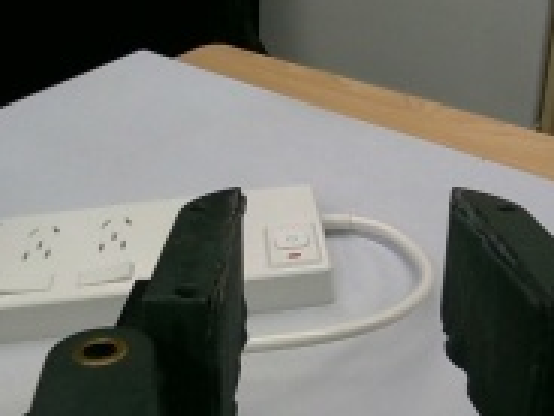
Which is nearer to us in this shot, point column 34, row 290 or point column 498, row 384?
Point column 498, row 384
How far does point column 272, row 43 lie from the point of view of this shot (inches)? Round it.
Approx. 78 inches
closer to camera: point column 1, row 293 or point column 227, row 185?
Point column 1, row 293
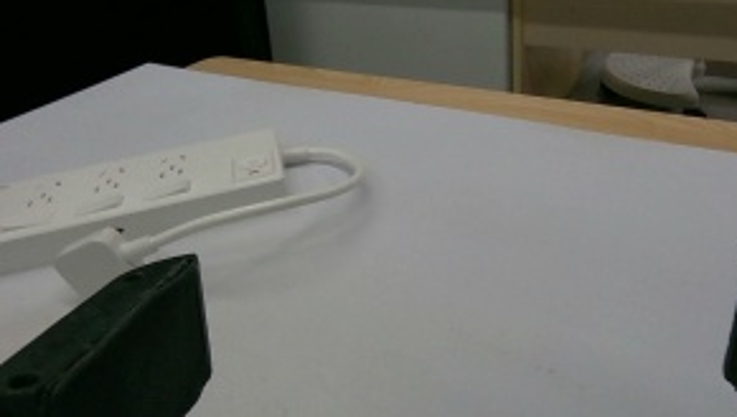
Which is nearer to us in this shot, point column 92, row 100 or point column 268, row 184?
Point column 268, row 184
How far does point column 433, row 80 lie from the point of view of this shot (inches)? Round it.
Approx. 68 inches
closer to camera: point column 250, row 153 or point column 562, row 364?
Point column 562, row 364
